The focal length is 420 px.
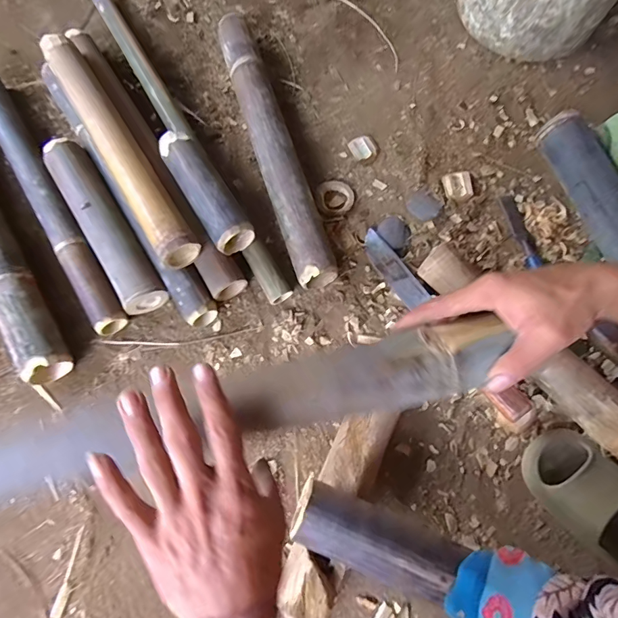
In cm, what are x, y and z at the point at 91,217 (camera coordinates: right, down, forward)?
(-33.2, -14.0, 64.3)

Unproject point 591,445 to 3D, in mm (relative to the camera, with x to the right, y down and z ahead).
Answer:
(376, 181, 560)

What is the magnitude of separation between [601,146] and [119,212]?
0.785 meters

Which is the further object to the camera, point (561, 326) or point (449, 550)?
point (449, 550)

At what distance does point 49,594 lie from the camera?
0.537 m

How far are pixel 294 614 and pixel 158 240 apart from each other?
0.504 m

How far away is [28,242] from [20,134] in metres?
0.193

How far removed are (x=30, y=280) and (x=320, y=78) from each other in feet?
2.006

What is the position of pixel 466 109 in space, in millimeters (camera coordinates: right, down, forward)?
(282, -357, 755)

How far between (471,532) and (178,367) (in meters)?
0.469

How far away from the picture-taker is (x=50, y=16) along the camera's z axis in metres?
0.830

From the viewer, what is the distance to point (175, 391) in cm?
28.4

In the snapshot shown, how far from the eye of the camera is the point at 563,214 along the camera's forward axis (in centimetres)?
69.3

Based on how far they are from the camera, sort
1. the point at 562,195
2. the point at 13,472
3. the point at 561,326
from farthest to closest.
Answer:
the point at 562,195 → the point at 13,472 → the point at 561,326

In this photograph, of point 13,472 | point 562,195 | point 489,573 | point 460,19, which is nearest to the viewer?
point 489,573

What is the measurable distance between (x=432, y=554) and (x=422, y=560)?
0.60 inches

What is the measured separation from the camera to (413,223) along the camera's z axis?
27.42 inches

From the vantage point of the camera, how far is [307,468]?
1.910ft

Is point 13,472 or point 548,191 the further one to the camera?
point 548,191

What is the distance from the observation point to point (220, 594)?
249mm

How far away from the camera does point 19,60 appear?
0.813 m

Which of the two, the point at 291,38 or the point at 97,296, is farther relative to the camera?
the point at 291,38

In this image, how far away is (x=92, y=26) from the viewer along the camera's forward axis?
2.712 feet
